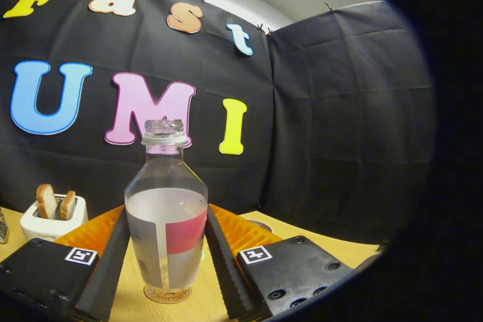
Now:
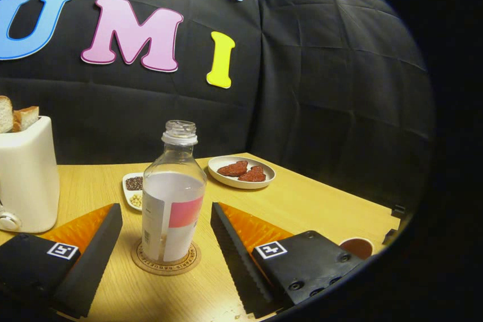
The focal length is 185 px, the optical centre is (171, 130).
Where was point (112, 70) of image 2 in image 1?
[133, 149]
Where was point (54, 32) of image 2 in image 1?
[78, 112]
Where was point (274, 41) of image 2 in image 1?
[285, 94]
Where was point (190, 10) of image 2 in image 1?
[202, 78]
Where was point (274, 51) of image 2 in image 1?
[286, 105]
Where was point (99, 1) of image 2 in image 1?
[116, 78]
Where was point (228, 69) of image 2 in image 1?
[240, 135]
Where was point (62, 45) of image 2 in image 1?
[87, 123]
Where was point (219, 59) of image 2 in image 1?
[231, 127]
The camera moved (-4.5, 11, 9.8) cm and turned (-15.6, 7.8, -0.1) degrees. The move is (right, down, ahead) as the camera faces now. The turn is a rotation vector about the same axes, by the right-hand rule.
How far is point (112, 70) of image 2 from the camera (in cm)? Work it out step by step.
Match in image 1: (133, 149)
Lens distortion: too large to triangulate
Depth by eye ≈ 51.8 cm
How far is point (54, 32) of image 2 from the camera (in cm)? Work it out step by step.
Match in image 1: (78, 112)
Lens distortion: too large to triangulate
Depth by eye ≈ 38.3 cm
